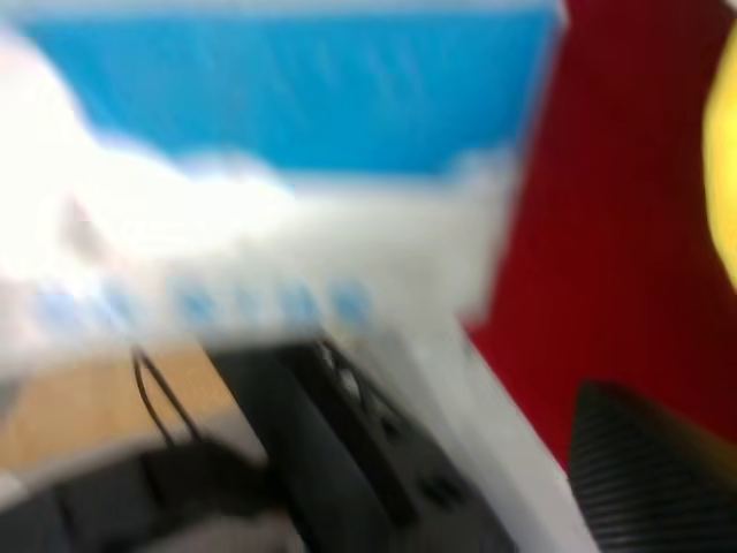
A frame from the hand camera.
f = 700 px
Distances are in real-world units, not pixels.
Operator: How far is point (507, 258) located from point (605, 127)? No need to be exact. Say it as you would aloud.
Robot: eight centimetres
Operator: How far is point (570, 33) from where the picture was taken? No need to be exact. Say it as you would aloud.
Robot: thirty-two centimetres
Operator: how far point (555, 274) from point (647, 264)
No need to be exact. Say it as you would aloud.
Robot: four centimetres
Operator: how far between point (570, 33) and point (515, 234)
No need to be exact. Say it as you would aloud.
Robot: nine centimetres
